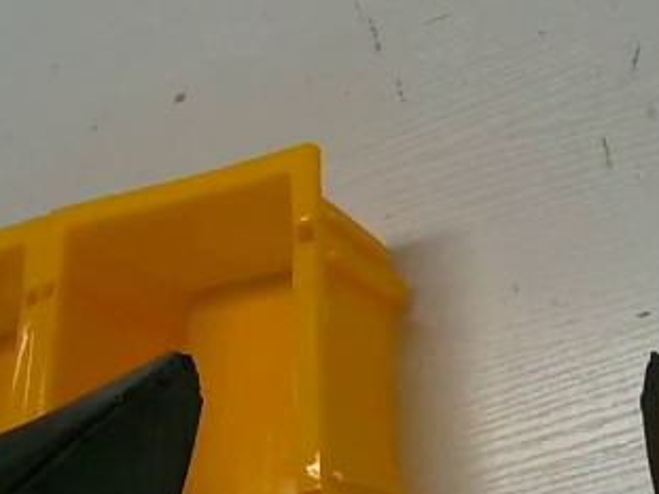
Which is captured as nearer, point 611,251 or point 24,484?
point 24,484

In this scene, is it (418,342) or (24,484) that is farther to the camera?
(418,342)

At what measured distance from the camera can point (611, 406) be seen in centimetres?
28.8

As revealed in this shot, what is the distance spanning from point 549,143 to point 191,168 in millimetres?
183

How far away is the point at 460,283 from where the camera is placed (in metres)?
0.335

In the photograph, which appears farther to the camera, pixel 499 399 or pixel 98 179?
pixel 98 179

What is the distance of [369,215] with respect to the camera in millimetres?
369

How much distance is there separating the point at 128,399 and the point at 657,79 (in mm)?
272

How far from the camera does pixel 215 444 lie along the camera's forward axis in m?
0.362

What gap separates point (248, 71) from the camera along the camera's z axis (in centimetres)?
43.4

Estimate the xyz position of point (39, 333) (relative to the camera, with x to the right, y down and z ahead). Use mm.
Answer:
(-107, 33, 327)

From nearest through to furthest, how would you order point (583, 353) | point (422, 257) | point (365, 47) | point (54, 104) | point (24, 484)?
point (24, 484), point (583, 353), point (422, 257), point (365, 47), point (54, 104)

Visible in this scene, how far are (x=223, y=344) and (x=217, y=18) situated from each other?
0.183 meters

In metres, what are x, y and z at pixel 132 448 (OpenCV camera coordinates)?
(-0.028, 0.029, 0.125)

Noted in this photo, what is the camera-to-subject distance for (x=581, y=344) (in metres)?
0.302

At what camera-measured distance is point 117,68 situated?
482 mm

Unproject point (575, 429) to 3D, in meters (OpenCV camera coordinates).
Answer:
(0.089, 0.067, 0.291)

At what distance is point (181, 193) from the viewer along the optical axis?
0.317 m

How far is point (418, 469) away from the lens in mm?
316

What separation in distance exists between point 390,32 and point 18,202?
8.99 inches

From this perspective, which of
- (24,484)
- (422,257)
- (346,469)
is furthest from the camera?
(422,257)

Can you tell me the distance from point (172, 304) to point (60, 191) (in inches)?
4.91

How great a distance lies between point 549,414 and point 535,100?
13.4 cm
